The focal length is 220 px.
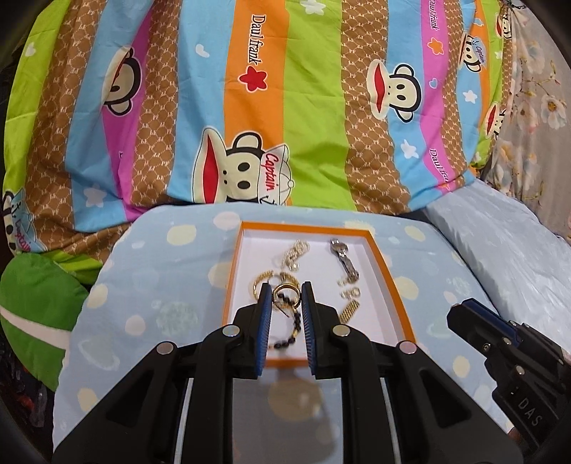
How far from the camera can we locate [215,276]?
278 mm

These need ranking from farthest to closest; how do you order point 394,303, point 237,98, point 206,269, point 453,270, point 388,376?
point 237,98, point 453,270, point 206,269, point 394,303, point 388,376

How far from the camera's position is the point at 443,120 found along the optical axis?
533 millimetres

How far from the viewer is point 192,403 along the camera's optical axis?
1.68 inches

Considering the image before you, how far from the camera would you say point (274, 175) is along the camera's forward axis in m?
0.464

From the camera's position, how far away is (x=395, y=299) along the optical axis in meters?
0.248

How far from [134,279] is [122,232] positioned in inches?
10.04

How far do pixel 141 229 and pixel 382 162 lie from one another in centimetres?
54.7

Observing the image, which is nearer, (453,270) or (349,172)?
(453,270)

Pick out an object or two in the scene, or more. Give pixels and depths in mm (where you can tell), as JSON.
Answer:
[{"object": "orange-rimmed white tray", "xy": [373, 282], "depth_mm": 296}, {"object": "silver watch", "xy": [344, 259], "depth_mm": 321}, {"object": "pale blue pillow", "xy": [500, 243]}, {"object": "black bead bracelet", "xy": [296, 323]}, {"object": "green cushion", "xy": [36, 307]}, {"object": "gold ring", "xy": [286, 292]}]

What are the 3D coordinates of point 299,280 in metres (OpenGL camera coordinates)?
(0.019, -0.065, -0.290)

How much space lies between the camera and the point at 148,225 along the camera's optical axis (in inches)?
13.43

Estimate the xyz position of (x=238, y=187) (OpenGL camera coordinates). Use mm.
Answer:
(-92, 87, -421)

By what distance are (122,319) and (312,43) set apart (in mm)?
653

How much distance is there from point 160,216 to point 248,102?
0.291 meters

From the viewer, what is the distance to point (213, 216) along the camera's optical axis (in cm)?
37.6

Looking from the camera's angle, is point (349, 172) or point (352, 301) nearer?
point (352, 301)

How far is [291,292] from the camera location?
27.3 centimetres
